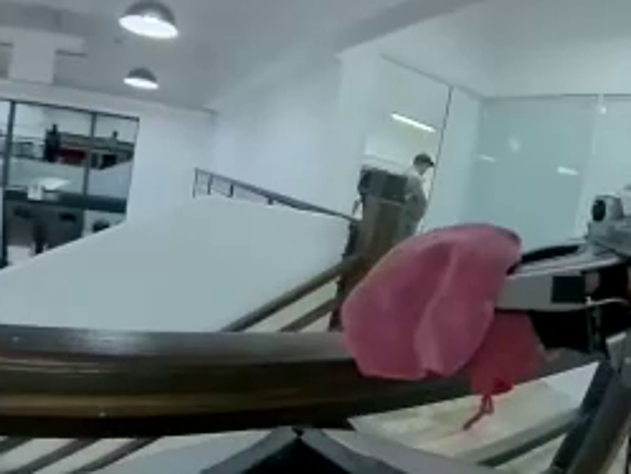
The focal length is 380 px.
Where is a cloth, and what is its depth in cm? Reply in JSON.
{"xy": [424, 315], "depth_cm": 23.9}
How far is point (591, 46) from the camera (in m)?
2.642
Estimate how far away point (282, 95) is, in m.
4.265
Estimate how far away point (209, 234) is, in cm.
189.8
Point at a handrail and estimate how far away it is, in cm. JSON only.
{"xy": [84, 384], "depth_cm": 25.3}
